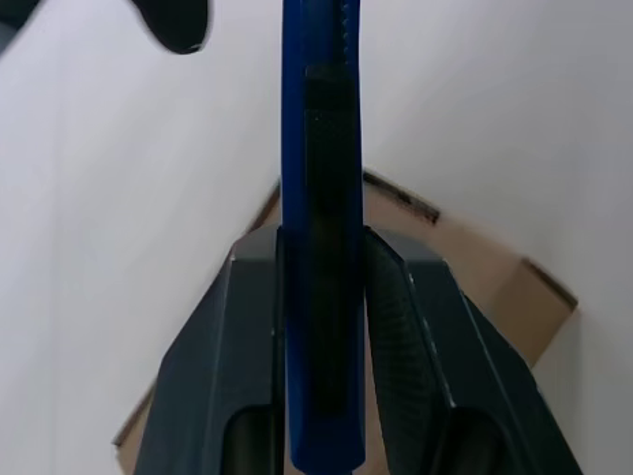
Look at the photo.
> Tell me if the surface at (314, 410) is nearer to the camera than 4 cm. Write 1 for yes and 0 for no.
0
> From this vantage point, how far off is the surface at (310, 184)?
9.3 cm
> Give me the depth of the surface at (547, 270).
20.3 cm
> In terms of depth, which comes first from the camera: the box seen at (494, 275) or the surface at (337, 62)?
the surface at (337, 62)
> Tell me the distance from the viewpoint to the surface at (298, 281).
9.3 cm
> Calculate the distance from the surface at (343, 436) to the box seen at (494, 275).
8.8 cm
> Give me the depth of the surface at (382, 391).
8.7 cm
